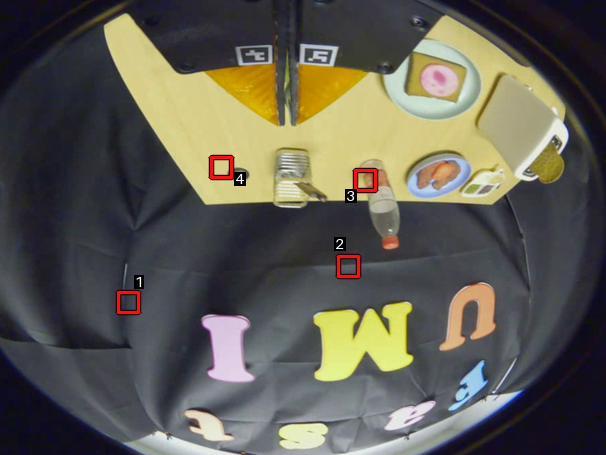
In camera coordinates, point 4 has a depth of 0.496 m.
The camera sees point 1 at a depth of 0.564 m.
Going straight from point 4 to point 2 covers 0.545 m.
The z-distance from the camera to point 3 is 0.502 m.
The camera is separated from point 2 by 0.736 m.
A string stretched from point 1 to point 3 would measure 0.916 m.
